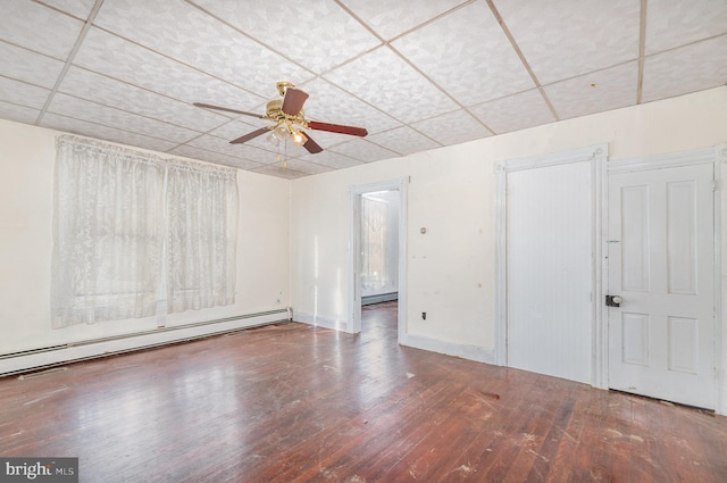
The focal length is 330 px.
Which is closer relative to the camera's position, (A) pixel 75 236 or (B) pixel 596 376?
(B) pixel 596 376

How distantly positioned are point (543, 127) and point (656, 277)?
5.99 feet

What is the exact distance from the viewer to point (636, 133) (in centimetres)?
308

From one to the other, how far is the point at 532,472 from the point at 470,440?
431 millimetres

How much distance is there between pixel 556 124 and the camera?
3494mm

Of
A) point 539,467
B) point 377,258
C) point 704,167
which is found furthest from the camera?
point 377,258

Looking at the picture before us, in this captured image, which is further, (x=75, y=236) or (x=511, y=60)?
(x=75, y=236)

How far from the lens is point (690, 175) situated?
2846mm

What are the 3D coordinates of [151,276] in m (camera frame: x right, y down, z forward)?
(-2.92, 0.49, 4.49)

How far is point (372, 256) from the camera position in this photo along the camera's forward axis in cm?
838

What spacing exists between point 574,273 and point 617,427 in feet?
4.71

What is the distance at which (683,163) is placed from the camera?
2.87m

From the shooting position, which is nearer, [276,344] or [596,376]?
[596,376]

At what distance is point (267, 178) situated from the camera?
5941mm

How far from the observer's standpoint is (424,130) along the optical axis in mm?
3703

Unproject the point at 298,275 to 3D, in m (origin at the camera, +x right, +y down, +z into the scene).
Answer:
(-1.25, 0.65, 6.22)

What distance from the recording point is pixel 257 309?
19.0 feet

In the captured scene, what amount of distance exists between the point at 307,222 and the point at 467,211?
3083 millimetres

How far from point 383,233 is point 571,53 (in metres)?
6.62

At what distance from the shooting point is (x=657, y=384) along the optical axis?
2.95 m

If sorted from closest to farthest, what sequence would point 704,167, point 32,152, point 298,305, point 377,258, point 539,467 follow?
1. point 539,467
2. point 704,167
3. point 32,152
4. point 298,305
5. point 377,258

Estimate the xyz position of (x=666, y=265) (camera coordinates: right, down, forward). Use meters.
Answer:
(2.72, 0.21, 2.92)

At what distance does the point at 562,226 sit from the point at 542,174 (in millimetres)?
617
